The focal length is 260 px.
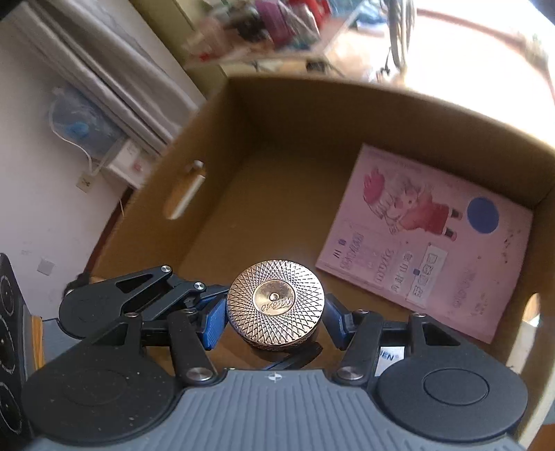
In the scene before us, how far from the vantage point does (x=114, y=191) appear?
1.221 meters

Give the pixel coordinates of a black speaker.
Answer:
(10, 340)

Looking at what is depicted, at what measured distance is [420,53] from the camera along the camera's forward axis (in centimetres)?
101.4

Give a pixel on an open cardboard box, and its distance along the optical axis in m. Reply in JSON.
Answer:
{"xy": [222, 139], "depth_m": 0.302}

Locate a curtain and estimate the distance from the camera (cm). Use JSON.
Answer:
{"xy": [111, 80], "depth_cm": 67.4}

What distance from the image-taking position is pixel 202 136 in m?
0.277

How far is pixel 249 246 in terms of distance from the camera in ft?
0.986

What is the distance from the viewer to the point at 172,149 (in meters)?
0.252

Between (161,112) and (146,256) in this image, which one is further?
(161,112)

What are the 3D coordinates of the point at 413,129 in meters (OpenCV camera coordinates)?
(0.123, -0.093, 0.187)

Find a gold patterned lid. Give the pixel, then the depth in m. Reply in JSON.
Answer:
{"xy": [276, 304], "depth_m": 0.119}

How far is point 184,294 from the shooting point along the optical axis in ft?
0.554

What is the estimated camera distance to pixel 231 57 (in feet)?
2.236

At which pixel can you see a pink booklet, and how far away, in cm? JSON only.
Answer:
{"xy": [427, 243], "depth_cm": 20.2}

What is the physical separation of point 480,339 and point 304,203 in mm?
238

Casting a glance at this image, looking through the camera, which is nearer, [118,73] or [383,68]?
[118,73]

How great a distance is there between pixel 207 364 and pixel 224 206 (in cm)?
28.6

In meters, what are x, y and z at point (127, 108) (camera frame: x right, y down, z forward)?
(-0.570, -0.499, 0.797)

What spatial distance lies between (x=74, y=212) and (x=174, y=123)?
2.331 feet

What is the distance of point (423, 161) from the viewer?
213mm

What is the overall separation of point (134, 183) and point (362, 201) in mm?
1154
